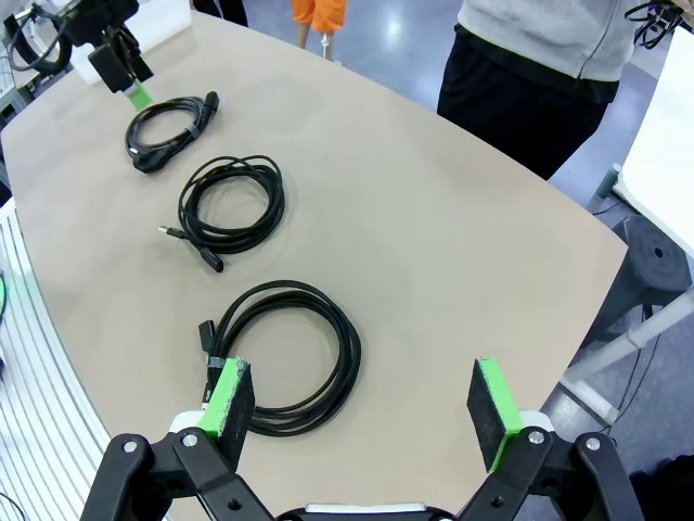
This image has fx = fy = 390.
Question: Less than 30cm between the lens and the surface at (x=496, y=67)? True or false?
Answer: False

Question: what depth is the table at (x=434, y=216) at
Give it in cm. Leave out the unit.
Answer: 46

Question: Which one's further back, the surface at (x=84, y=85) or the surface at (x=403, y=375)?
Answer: surface at (x=84, y=85)

